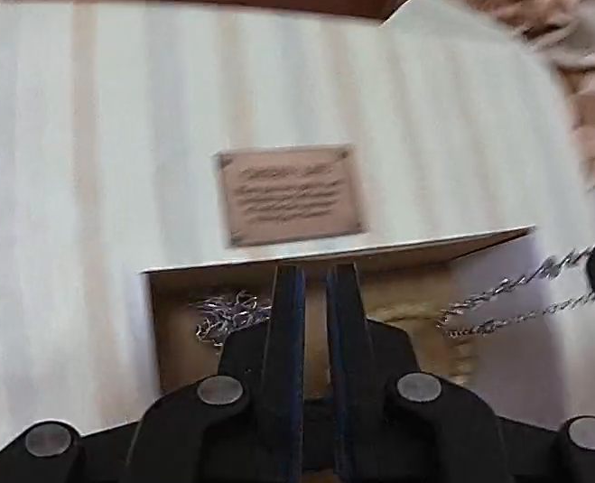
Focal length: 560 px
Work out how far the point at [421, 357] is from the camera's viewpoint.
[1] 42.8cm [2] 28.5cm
2
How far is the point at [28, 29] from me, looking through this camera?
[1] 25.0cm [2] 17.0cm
1
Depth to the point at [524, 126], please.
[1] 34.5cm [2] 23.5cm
1
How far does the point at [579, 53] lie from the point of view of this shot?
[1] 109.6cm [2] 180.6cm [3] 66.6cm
3
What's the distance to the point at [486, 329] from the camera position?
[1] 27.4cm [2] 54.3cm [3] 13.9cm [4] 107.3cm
1
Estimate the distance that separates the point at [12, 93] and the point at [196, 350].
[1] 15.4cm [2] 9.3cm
1
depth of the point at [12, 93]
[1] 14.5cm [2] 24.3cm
2
